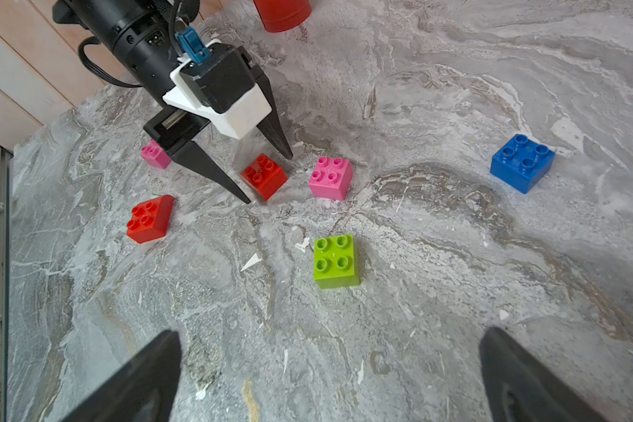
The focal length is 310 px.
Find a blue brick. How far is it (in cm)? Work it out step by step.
Location: (523, 160)
Endpoints: (508, 183), (534, 142)
Apparent size = √((534 - 508)² + (183 - 142)²) = 49 px
True size ≈ 3.7 cm
Distance from the camera = focal length · true size / apparent size = 310 · 3.7 / 49 = 23.4 cm
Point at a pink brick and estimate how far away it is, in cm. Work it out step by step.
Location: (333, 172)
Endpoints: (312, 174), (350, 181)
Apparent size = √((350 - 312)² + (181 - 174)²) = 39 px
True size ≈ 3.7 cm
Distance from the camera = focal length · true size / apparent size = 310 · 3.7 / 39 = 29.4 cm
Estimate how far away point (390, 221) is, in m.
0.270
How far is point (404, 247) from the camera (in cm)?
25.3
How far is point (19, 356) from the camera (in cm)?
29.5
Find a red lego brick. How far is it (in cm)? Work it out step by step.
Location: (147, 226)
Endpoints: (132, 213), (168, 222)
Apparent size = √((168 - 132)² + (222 - 213)²) = 37 px
True size ≈ 3.9 cm
Distance from the camera = focal length · true size / apparent size = 310 · 3.9 / 37 = 32.7 cm
